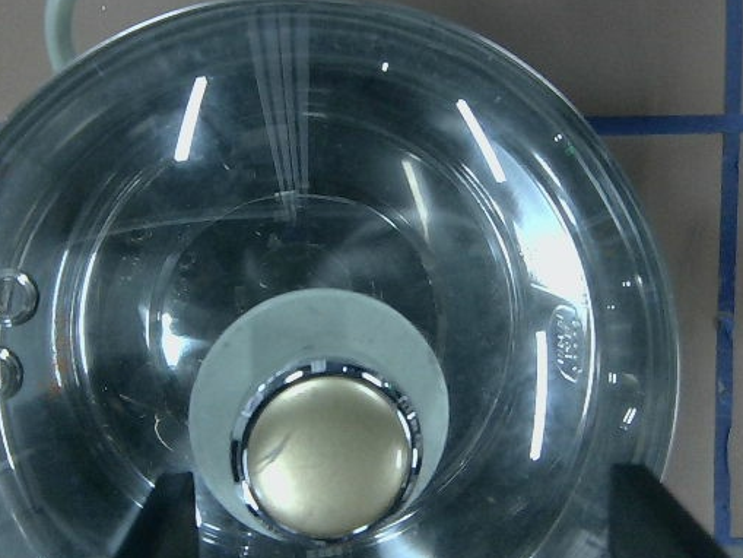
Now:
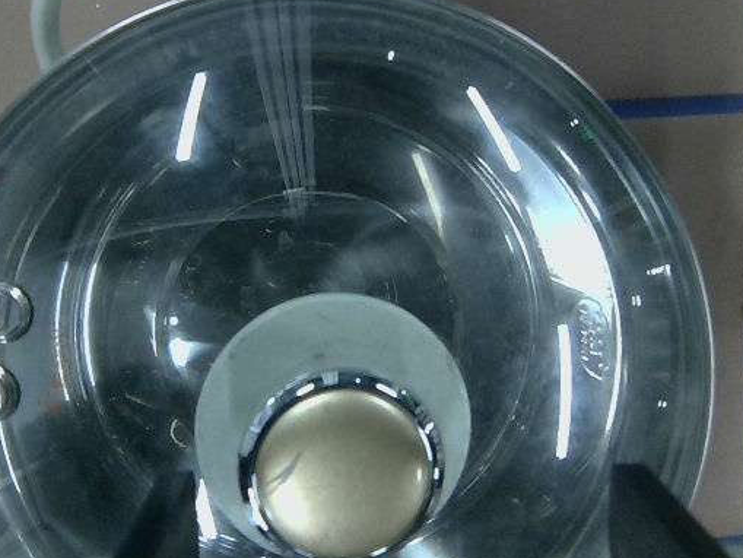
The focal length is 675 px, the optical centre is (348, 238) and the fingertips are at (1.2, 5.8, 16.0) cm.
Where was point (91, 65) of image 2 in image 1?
[99, 67]
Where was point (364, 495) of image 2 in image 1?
[347, 476]
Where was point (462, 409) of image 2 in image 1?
[441, 401]
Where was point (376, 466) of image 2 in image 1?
[359, 449]
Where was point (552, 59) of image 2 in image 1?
[536, 76]
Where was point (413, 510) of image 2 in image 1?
[392, 492]
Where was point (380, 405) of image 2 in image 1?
[365, 393]
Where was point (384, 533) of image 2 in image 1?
[364, 513]
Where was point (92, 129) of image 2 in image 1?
[98, 128]
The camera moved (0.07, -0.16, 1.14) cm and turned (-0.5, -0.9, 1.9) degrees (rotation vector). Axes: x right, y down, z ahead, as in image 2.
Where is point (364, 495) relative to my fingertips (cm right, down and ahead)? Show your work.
Match in image 1: (347, 476)
Lens distortion: small
Without the rotation = (347, 476) rotated by (0.5, 0.9, -1.9) degrees = (365, 469)
Parallax in y = 469 - 495 = -26 px
Pixels from centre = 469 - 238 = 231 px
Depth = (focal length × move down - pixels from centre × move ahead) / parallax = (675 × (-0.16) - 231 × 1.14) / (-26) = (-108 - 263.34) / (-26) = -371.34 / (-26) = 14.3 cm
Right of the camera = (x - centre x) × depth / focal length = (364 - 348) × 14.3 / 675 = 0.3 cm
Down from the camera = (y - centre y) × depth / focal length = (495 - 238) × 14.3 / 675 = 5.4 cm
Offset = (right, down, depth) - fingertips = (0.3, 5.4, 14.3) - (1.2, 5.8, 16.0) = (-0.9, -0.4, -1.7) cm
Between the fingers? yes
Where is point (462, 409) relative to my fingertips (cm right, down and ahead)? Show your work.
Match in image 1: (441, 401)
Lens distortion: small
Without the rotation = (441, 401) rotated by (0.5, 0.9, -1.9) degrees = (457, 392)
Parallax in y = 392 - 409 = -17 px
Pixels from centre = 392 - 238 = 154 px
Depth = (focal length × move down - pixels from centre × move ahead) / parallax = (675 × (-0.16) - 154 × 1.14) / (-17) = (-108 - 175.56) / (-17) = -283.56 / (-17) = 16.7 cm
Right of the camera = (x - centre x) × depth / focal length = (462 - 348) × 16.7 / 675 = 2.8 cm
Down from the camera = (y - centre y) × depth / focal length = (409 - 238) × 16.7 / 675 = 4.2 cm
Offset = (right, down, depth) - fingertips = (2.8, 4.2, 16.7) - (1.2, 5.8, 16.0) = (1.6, -1.6, 0.7) cm
Between the fingers? maybe
